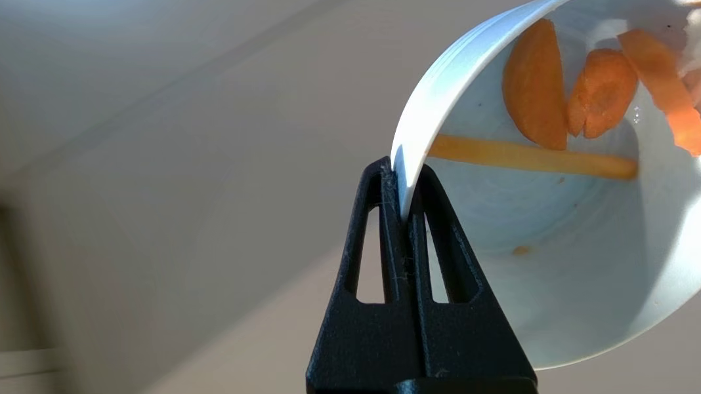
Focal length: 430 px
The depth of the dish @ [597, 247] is 16 centimetres.
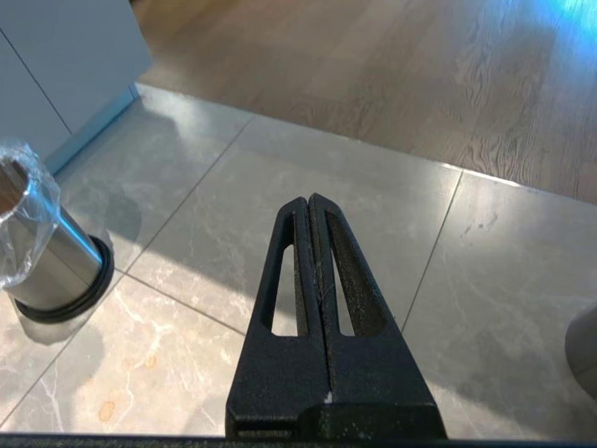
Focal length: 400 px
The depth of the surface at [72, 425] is 64 centimetres.
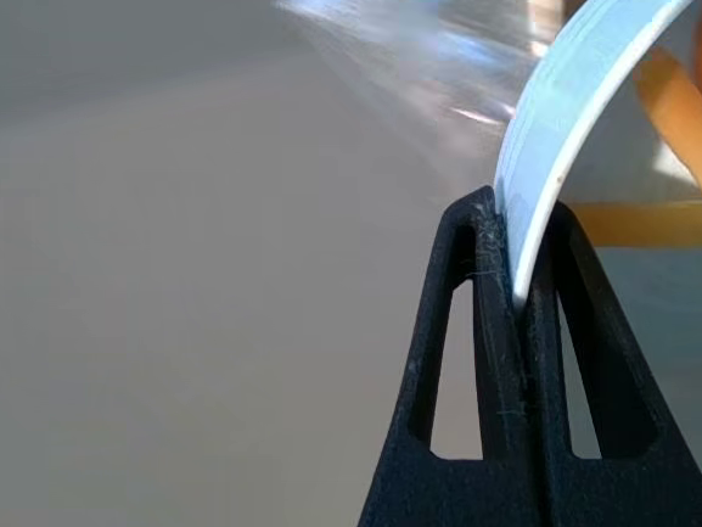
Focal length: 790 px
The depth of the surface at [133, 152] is 29 centimetres.
